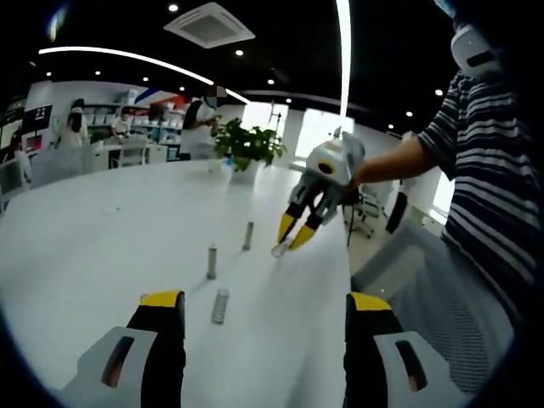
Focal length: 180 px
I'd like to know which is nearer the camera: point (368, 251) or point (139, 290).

point (139, 290)

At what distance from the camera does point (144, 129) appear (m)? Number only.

3.41

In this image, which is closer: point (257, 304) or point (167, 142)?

point (257, 304)

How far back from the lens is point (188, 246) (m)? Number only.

0.32

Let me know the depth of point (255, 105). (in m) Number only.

4.77

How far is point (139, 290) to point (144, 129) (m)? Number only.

4.88

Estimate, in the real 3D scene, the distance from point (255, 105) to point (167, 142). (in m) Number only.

2.76

